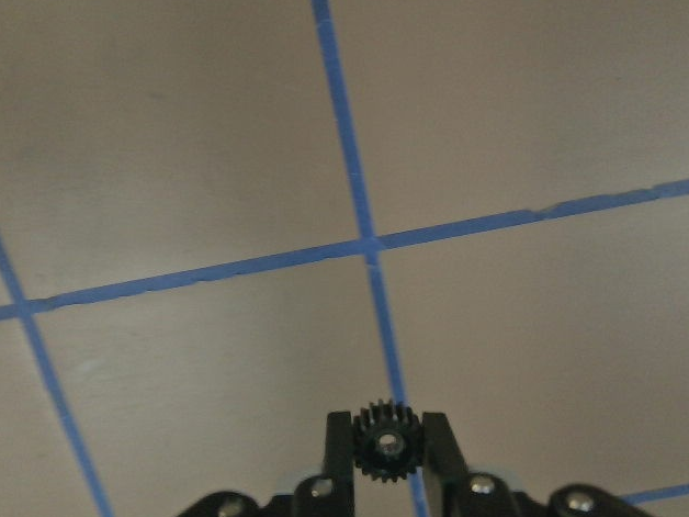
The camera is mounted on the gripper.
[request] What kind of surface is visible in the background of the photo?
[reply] A plain tan surface marked with blue lines.
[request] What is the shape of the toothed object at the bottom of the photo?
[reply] It is round, with teeth around its edge.
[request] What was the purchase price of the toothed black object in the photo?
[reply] The photo cannot tell.
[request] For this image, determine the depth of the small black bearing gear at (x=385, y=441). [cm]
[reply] Around 14.2 centimeters
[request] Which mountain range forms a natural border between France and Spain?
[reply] The Pyrenees.
